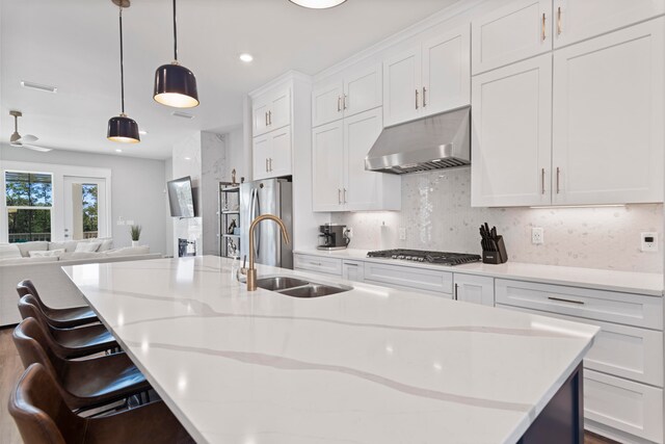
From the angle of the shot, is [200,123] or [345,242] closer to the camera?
[345,242]

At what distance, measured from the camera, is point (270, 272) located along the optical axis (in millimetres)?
2201

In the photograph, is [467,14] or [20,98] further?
[20,98]

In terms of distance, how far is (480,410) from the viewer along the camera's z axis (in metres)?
0.62

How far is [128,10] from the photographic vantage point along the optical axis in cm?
258

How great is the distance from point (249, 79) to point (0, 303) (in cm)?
381

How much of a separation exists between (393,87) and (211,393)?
290 centimetres

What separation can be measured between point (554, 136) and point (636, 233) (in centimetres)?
75

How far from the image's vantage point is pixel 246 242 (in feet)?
14.7

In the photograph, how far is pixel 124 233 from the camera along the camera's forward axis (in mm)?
8086

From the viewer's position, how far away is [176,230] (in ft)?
24.2

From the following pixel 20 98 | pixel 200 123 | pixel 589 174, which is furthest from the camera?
pixel 200 123

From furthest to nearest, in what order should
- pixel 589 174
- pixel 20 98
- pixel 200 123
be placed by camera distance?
pixel 200 123 > pixel 20 98 > pixel 589 174

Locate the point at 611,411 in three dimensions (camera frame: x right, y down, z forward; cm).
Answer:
(145, 98, 180)

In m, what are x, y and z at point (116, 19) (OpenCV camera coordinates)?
(-1.67, -1.57, 2.69)

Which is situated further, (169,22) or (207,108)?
(207,108)

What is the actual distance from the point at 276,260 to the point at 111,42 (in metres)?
2.48

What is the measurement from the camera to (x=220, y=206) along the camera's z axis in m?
5.58

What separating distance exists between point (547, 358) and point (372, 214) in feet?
9.41

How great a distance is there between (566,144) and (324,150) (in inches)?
87.5

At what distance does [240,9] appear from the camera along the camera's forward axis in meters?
2.59

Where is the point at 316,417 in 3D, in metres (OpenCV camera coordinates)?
(-0.03, 0.34, 0.60)

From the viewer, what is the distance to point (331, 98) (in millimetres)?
3631
